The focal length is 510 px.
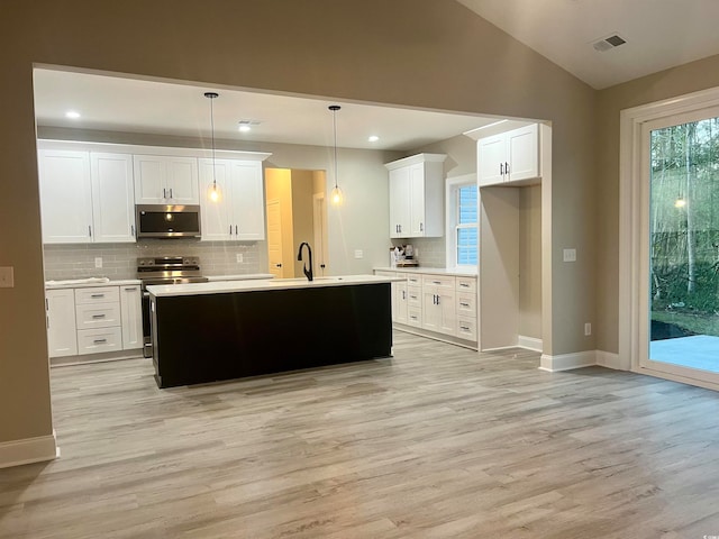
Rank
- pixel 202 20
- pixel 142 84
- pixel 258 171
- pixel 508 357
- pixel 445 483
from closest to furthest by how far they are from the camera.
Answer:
pixel 445 483, pixel 202 20, pixel 142 84, pixel 508 357, pixel 258 171

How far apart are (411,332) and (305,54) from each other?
4452 mm

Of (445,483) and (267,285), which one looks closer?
(445,483)

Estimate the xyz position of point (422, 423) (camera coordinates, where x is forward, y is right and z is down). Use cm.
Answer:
(359, 44, 108)

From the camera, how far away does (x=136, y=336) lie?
19.7 ft

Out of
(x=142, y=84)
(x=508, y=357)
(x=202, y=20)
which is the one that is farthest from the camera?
(x=508, y=357)

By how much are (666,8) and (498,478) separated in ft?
11.4

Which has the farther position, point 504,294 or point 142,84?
point 504,294

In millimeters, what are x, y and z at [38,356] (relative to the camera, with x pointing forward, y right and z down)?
(3094, -1936, 526)

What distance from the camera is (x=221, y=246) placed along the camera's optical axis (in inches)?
274

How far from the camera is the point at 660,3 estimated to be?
3668mm

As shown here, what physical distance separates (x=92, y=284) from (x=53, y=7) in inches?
135

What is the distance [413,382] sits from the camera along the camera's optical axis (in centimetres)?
467

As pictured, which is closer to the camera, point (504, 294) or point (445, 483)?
point (445, 483)

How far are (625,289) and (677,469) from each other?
2401mm

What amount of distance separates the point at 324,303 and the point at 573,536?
11.2ft

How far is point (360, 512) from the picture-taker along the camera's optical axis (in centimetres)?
242

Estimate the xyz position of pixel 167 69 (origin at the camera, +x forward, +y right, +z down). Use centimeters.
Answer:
(332, -124, -130)

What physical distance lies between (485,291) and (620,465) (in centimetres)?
314

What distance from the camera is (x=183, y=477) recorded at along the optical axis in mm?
2830

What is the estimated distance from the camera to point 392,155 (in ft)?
26.2

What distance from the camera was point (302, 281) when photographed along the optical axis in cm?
537

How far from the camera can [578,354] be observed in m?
5.11
